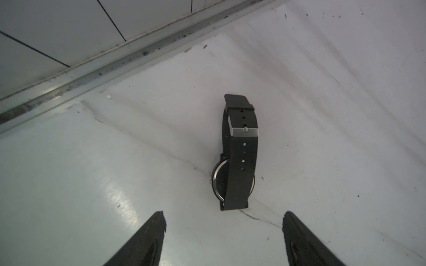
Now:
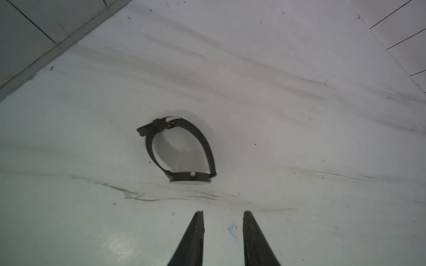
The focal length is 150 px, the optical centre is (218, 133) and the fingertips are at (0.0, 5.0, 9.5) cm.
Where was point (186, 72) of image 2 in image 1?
[320, 95]
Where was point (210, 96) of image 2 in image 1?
[333, 129]
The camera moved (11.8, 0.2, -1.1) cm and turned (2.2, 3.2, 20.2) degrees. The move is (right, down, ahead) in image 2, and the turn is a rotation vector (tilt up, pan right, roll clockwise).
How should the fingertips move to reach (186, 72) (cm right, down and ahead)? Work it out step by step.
Match in image 1: (320, 95)
Lens distortion: small
Without the rotation = (320, 95) rotated by (-2.2, -3.2, -20.2) degrees = (290, 72)
Disparity in x = 290 - 186 = 104 px
Pixels from centre = 290 - 218 = 72 px
Depth = (focal length * move right - pixels from centre * move ahead) / disparity = (150 * 11.8 - 72 * (-1.1)) / 104 = (1770 - (-79.2)) / 104 = 1849.2 / 104 = 17.8 cm
Right of the camera: about -3.8 cm
Down from the camera: about -6.8 cm
Offset = (right, down, depth) - fingertips = (-3.8, -6.8, 17.8) - (0.0, 5.0, 9.5) = (-3.8, -11.8, 8.3) cm
Would closing now pinch that exact spot? no
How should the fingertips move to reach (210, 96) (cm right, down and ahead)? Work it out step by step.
Match in image 1: (333, 129)
Lens distortion: small
Without the rotation = (333, 129) rotated by (-2.2, -3.2, -20.2) degrees = (313, 98)
Disparity in x = 313 - 210 = 103 px
Pixels from centre = 313 - 218 = 95 px
Depth = (focal length * move right - pixels from centre * move ahead) / disparity = (150 * 11.8 - 95 * (-1.1)) / 103 = (1770 - (-104.5)) / 103 = 1874.5 / 103 = 18.2 cm
Right of the camera: about -1.0 cm
Down from the camera: about -4.2 cm
Offset = (right, down, depth) - fingertips = (-1.0, -4.2, 18.2) - (0.0, 5.0, 9.5) = (-1.0, -9.2, 8.7) cm
Would closing now pinch that exact spot? no
